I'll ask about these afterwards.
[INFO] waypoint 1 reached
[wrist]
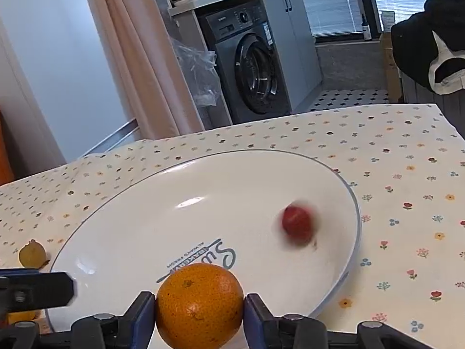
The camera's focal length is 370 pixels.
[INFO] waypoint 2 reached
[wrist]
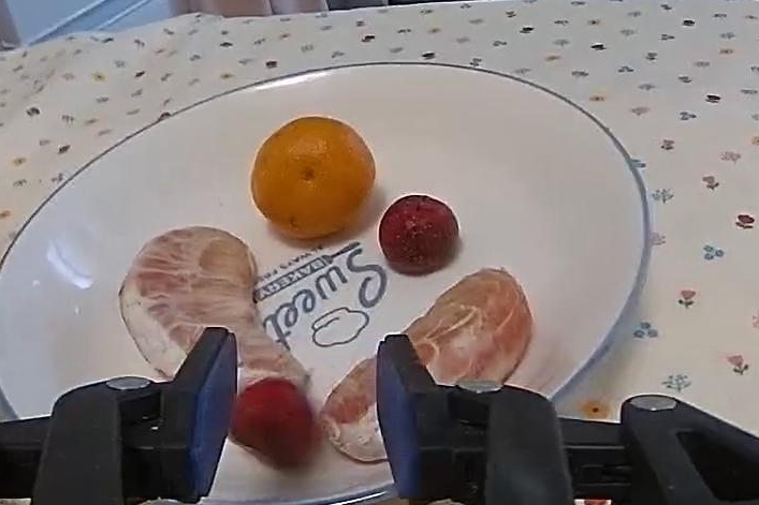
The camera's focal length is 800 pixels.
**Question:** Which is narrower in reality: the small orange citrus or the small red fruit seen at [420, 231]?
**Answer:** small red fruit

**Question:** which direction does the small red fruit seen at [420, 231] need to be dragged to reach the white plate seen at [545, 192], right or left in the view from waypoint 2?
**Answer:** right

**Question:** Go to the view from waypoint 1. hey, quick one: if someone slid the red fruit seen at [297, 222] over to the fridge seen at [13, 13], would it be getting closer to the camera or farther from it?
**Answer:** farther

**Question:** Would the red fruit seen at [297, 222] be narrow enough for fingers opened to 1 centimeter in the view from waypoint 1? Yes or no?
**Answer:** no

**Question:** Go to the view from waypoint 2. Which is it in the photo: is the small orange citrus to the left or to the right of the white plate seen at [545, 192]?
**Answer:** left

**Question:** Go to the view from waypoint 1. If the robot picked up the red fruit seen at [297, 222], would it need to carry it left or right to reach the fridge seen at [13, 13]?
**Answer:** left

